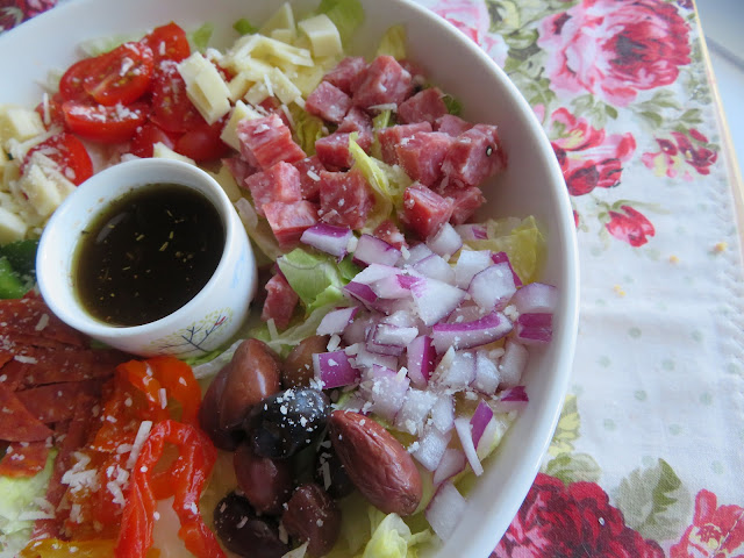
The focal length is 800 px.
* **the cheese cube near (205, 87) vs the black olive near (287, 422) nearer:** the black olive
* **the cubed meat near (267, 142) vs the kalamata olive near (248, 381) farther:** the cubed meat
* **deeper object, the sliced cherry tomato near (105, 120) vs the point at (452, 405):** the sliced cherry tomato near (105, 120)
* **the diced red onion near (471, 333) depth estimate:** 19.7 cm
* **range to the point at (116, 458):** 20.1 cm
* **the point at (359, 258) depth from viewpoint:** 22.0 cm
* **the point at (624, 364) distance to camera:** 23.8 cm
